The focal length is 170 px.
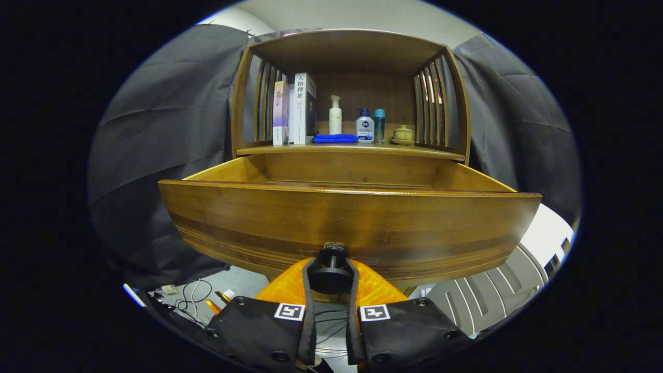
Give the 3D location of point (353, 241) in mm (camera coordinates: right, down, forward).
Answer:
(16, 50, 149)

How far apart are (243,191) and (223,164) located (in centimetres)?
19.0

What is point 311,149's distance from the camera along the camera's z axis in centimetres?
32.5

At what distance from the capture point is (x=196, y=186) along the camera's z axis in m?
0.146

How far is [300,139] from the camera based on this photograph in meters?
0.446

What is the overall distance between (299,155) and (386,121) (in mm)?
390

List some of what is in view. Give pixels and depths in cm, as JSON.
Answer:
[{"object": "tall white pump bottle", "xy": [335, 115], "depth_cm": 50.0}, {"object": "lid", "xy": [403, 128], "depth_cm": 51.7}, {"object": "table", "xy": [352, 150], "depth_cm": 31.6}, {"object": "flat folded blue cloth", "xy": [335, 138], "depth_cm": 47.8}, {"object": "drawer", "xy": [347, 217], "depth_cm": 14.1}, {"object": "round dark knob", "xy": [331, 272], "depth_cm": 11.7}]

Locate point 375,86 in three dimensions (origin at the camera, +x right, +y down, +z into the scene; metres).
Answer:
(0.157, -0.488, 0.532)

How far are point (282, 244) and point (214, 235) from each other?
103 mm

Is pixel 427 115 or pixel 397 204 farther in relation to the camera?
pixel 427 115

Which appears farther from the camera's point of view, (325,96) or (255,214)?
(325,96)

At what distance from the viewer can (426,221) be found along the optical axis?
136mm

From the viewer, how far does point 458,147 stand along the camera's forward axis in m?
0.307

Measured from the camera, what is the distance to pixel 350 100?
56.7cm

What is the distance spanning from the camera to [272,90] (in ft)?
1.383

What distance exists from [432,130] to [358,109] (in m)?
0.253

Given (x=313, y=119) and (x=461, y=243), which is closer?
(x=461, y=243)

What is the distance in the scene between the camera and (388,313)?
0.060 metres
